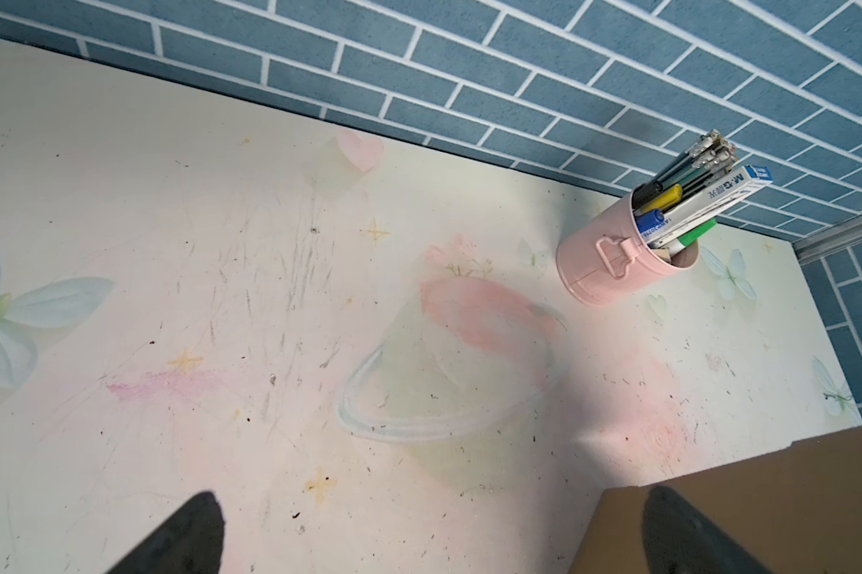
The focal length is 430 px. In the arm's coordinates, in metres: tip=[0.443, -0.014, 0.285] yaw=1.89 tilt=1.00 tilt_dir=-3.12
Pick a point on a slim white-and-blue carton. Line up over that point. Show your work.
Slim white-and-blue carton: pixel (719, 192)
Where the gripper would land: (270, 503)
Error right in the image ≈ 0.332 m
Error up in the image ≈ 0.227 m
Image right, in the arm's axes = (cos(yaw), sin(yaw)) = (cos(1.89), sin(1.89)) = (-0.314, 0.949)
Image up, in the arm's axes = (-sin(yaw), cos(yaw)) = (-0.949, -0.314)
Move = error right · image right + error up · image up = 0.332 · (-0.314, 0.949) + 0.227 · (-0.949, -0.314) = (-0.320, 0.244) m
Goal = tip + move = (0.443, -0.014) + (-0.320, 0.244) = (0.123, 0.230) m
Length of the move = √((-0.320)² + 0.244²) = 0.402 m
Lined up to begin with (within 0.02 m)? 0.402 ≥ 0.02, so no
